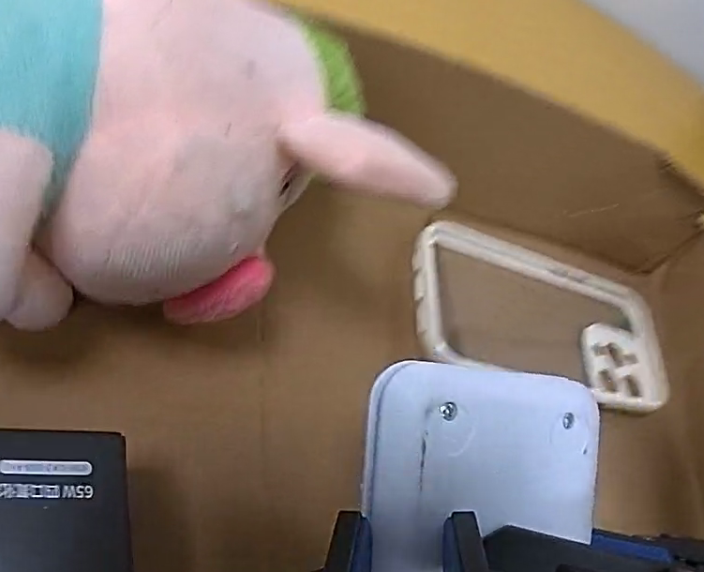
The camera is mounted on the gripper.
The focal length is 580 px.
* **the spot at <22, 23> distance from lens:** 10.1 centimeters
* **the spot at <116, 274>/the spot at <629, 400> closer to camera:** The spot at <116, 274>
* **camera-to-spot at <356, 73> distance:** 21.5 centimeters
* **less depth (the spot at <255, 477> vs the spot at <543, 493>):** The spot at <543, 493>
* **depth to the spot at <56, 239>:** 12.6 centimeters
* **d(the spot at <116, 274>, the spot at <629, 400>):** 24.0 centimeters
